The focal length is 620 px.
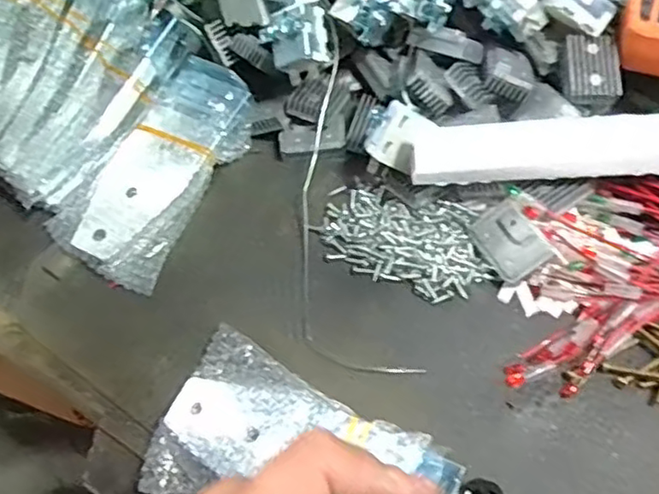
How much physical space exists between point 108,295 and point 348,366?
0.505 ft

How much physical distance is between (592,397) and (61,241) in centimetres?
33.0

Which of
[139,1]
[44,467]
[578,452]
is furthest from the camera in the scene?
[44,467]

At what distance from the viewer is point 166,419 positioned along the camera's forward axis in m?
0.327

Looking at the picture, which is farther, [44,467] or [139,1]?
[44,467]

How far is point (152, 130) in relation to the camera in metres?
0.424

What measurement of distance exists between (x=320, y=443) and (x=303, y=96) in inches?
11.17

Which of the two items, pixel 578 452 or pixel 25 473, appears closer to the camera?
pixel 578 452

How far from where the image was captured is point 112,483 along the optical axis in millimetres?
349

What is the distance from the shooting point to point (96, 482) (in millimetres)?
358

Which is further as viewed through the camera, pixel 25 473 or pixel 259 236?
pixel 25 473

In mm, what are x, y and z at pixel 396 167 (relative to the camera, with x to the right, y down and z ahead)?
(41, -49, 384)

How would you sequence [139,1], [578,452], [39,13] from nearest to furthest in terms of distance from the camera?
[578,452]
[39,13]
[139,1]

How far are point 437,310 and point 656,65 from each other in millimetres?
212

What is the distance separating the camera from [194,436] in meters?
0.326

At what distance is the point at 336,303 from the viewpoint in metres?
0.374

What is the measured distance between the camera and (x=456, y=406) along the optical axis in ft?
1.122

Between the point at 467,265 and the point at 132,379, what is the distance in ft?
0.680

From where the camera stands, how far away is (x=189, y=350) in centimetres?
35.8

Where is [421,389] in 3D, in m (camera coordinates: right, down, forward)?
(0.051, 0.079, 0.348)

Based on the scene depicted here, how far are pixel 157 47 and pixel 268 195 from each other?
129mm

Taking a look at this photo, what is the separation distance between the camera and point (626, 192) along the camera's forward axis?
38.8 cm

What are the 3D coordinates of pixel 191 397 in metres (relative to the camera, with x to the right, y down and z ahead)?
(-0.074, 0.081, 0.333)
